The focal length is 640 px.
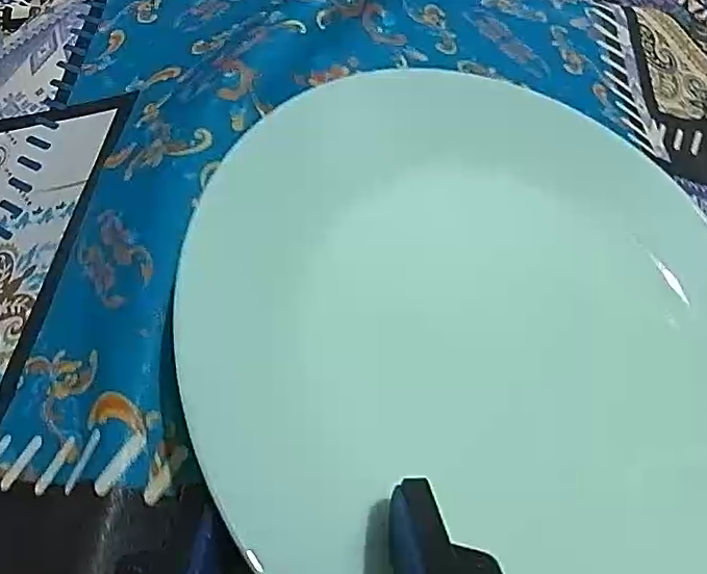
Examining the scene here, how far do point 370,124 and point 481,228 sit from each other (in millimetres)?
42

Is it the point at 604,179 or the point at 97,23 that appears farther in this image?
the point at 97,23

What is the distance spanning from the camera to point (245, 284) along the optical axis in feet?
0.445

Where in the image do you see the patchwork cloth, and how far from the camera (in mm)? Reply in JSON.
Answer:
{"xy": [309, 11], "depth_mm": 197}

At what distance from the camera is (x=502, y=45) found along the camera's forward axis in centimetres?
24.7

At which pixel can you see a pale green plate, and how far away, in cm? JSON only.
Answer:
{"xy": [466, 344], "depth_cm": 15.6}

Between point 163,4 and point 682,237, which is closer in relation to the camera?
point 682,237

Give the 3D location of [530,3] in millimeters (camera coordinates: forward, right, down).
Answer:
(277, 85, -136)

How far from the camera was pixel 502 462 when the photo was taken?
0.464 feet

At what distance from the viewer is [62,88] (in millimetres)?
225

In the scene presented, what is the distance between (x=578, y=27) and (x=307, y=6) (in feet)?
0.485

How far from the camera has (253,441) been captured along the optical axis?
11.8 cm

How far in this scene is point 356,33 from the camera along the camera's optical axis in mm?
210

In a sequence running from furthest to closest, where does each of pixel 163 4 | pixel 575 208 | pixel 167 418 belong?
pixel 163 4, pixel 575 208, pixel 167 418

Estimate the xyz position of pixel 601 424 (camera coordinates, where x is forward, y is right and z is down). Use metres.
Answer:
(0.156, 0.065, 0.035)

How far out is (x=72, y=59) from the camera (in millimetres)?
233

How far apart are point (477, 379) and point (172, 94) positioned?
0.415 feet

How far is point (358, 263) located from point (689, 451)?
107mm

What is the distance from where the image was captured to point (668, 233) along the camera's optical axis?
194mm
